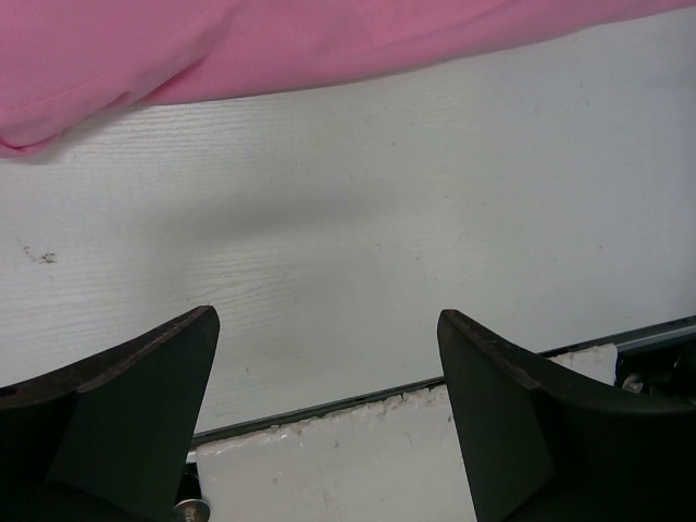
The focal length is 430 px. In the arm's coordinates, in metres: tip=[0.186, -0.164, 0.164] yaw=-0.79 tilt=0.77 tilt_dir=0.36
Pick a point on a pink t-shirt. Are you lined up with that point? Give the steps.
Pink t-shirt: at (78, 59)
Where the gripper would land if lowered vertically: (255, 251)
Gap right in the picture ≈ -0.093 m
Gap up in the picture ≈ 0.112 m
Picture right, in the arm's axes = (cos(yaw), sin(yaw)) = (cos(-0.79), sin(-0.79)) = (0.704, -0.710)
Picture up, in the arm's axes = (-sin(yaw), cos(yaw)) = (0.710, 0.704)
Move = gap right · picture right + gap up · picture up = -0.093 · (0.704, -0.710) + 0.112 · (0.710, 0.704) = (0.014, 0.145) m
Goal = tip + move = (0.186, -0.164) + (0.014, 0.145) = (0.200, -0.019) m
Distance to move = √(0.014² + 0.145²) = 0.146 m
Lined up (within 0.02 m)? 0.146 ≥ 0.02, so no
